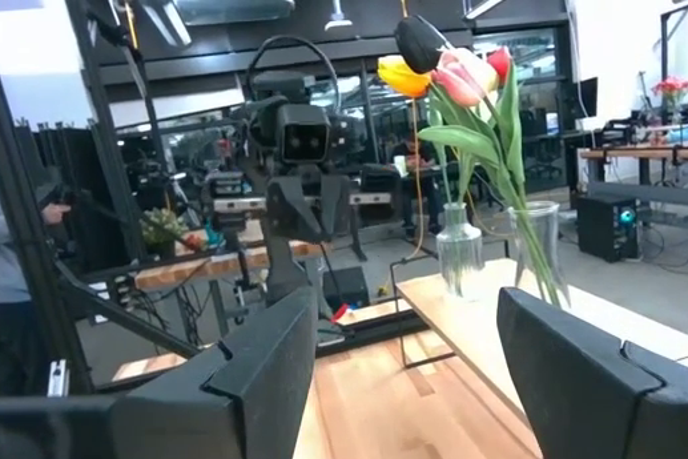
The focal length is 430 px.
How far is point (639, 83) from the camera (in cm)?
374.1
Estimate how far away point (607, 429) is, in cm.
6.5
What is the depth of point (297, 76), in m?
0.440
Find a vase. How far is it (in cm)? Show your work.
Location: (461, 237)
Edge pixels: (456, 202), (463, 298)
Apparent size = sqrt((463 - 456)**2 + (298 - 202)**2) = 96 px
True size ~ 12.8 cm
Distance = focal length * true size / apparent size = 430 * 12.8 / 96 = 57.3 cm
